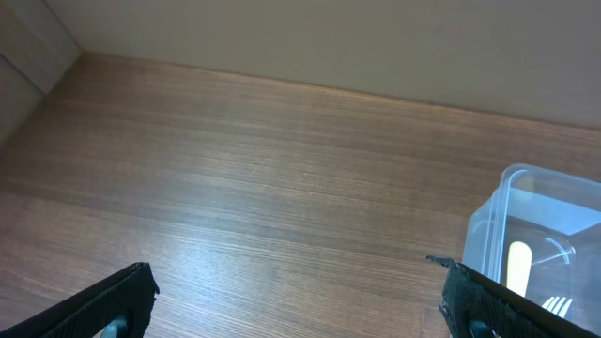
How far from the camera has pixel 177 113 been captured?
47.7cm

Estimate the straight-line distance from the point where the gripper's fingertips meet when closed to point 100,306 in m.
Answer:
0.052

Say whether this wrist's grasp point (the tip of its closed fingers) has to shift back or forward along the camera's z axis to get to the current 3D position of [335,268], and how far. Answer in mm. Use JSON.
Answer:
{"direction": "forward", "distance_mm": 254}

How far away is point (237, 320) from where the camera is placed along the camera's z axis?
0.329 meters

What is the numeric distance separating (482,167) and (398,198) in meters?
0.122

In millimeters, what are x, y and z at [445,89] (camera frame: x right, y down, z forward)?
(202, -112, 424)

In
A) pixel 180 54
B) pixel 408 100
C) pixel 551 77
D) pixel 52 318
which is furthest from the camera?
pixel 180 54

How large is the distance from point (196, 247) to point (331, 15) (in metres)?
0.328

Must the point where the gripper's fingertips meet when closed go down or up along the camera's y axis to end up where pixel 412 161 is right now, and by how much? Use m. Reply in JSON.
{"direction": "up", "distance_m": 0.046}

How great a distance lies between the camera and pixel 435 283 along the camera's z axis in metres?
0.334

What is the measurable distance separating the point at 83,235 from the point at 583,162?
0.652 metres

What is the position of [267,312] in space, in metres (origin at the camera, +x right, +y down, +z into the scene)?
(-0.037, 0.155, 0.331)

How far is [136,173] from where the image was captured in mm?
427

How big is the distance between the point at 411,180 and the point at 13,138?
1.979ft

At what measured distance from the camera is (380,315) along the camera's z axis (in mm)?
322

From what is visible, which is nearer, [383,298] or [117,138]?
[383,298]

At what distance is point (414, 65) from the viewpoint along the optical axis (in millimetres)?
403

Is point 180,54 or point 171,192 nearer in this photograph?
point 171,192

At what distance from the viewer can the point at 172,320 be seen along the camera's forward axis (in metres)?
0.333

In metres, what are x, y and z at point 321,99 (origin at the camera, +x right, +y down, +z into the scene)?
(0.032, -0.108, 0.471)

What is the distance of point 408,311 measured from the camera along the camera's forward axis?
0.323 meters

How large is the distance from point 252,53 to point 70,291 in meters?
0.391

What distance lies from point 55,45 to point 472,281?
2.227 feet

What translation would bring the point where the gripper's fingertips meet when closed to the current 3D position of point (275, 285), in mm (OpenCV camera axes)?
(-28, 97, 249)

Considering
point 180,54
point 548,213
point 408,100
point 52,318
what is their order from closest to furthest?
point 52,318
point 548,213
point 408,100
point 180,54

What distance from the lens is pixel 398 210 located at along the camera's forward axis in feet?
1.237

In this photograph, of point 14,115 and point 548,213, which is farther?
point 14,115
